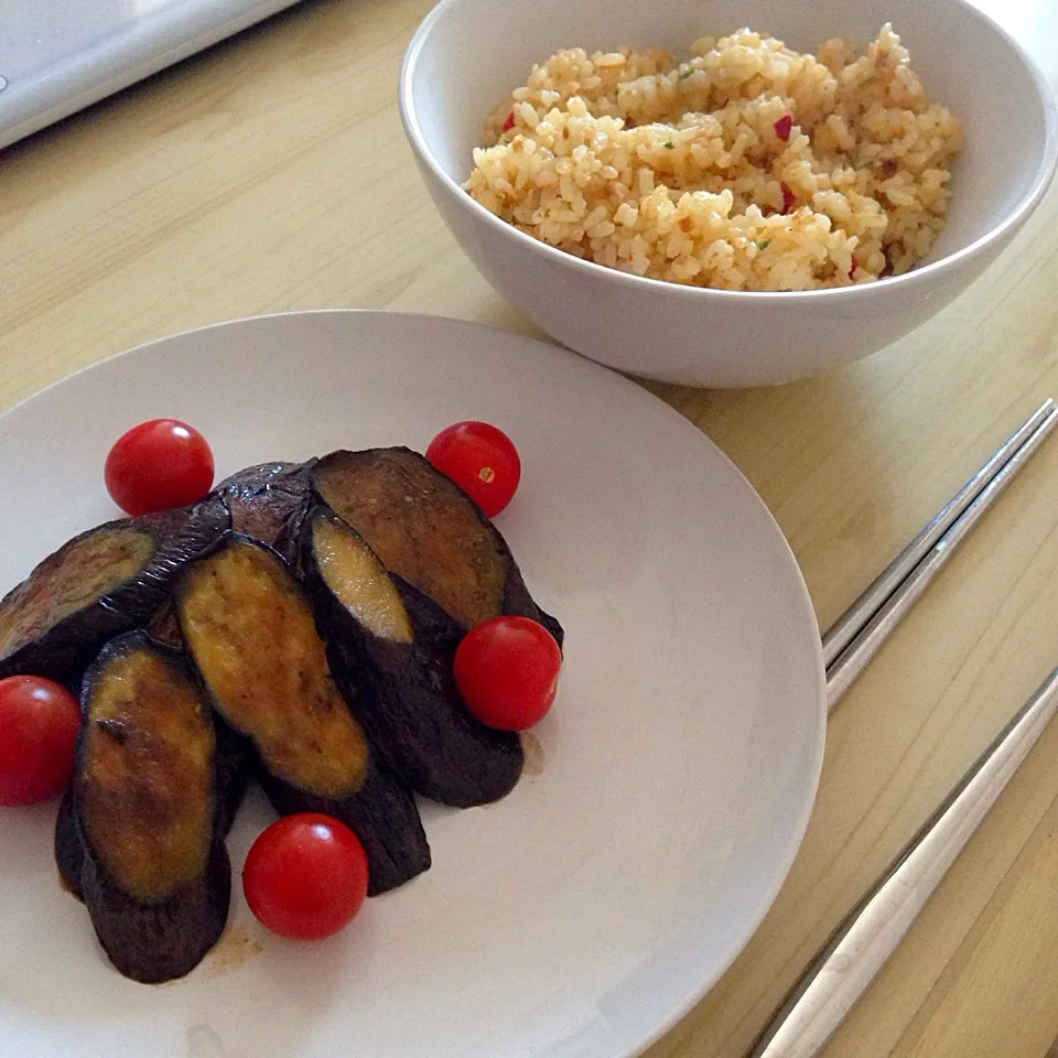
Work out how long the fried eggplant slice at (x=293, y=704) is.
7.8 centimetres
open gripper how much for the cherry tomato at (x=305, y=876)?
2.5 centimetres
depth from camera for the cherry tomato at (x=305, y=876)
29.1 centimetres
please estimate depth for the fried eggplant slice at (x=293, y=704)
31.6 centimetres
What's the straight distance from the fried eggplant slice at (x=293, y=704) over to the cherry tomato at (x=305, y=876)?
4.0 centimetres
